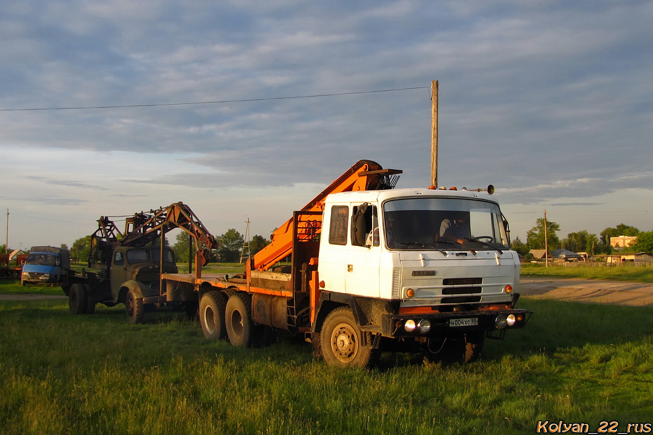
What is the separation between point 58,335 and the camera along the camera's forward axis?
38.1ft

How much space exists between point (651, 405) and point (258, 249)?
8.15 metres

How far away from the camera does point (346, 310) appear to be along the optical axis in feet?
26.2

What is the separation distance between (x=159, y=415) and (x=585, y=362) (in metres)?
7.01

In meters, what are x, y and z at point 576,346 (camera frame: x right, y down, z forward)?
(4.77, 2.46, 10.09)

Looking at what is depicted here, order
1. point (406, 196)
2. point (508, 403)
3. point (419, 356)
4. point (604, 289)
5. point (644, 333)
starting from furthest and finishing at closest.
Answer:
1. point (604, 289)
2. point (644, 333)
3. point (419, 356)
4. point (406, 196)
5. point (508, 403)

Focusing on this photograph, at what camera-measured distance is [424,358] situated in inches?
345

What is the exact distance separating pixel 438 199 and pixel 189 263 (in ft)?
31.1

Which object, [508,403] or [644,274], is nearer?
[508,403]

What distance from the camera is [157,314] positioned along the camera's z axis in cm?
1709

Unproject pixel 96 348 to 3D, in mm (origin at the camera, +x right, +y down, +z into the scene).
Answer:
(-4213, 2402, 9680)

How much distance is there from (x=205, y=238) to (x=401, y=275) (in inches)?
348

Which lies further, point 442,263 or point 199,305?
point 199,305

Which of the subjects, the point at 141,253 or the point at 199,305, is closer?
the point at 199,305

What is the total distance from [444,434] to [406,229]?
3.06 metres

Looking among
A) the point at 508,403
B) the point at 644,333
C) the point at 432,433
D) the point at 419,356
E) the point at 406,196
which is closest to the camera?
the point at 432,433

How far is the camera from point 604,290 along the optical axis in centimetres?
2700

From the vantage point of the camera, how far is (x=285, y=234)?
10.4 meters

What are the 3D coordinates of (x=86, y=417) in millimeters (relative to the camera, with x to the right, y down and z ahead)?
(-2618, 2179, 5770)

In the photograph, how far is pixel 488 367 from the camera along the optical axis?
329 inches

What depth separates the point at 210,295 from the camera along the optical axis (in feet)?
40.4

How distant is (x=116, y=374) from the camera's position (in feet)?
23.9

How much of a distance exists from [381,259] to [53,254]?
3303 centimetres
